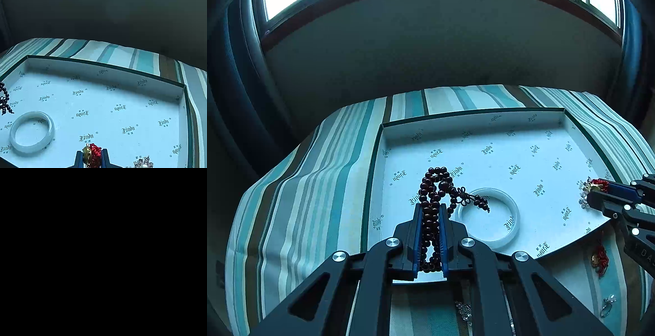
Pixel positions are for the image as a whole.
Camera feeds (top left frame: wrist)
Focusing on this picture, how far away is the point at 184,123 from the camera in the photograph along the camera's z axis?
0.638 feet

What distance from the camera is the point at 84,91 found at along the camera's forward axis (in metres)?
0.262

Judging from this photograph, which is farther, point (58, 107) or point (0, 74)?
point (0, 74)

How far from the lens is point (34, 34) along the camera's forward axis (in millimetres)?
776

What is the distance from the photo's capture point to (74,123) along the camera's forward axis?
0.681 ft

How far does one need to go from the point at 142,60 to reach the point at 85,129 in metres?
0.263

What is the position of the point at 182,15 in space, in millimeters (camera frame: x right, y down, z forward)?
(326, -307, 525)

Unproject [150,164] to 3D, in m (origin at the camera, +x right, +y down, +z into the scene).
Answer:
(0.055, 0.086, 0.143)

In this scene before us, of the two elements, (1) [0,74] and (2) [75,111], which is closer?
(2) [75,111]

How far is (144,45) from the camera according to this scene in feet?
2.184

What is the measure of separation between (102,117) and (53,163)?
9.7cm

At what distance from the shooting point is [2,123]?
0.659 feet

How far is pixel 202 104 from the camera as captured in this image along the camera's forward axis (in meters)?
0.274

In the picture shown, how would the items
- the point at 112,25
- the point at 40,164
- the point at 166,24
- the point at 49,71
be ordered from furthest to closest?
the point at 112,25 → the point at 166,24 → the point at 49,71 → the point at 40,164

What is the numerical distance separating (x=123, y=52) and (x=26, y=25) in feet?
2.155

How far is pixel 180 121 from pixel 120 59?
0.204 meters

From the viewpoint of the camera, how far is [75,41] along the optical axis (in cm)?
48.2
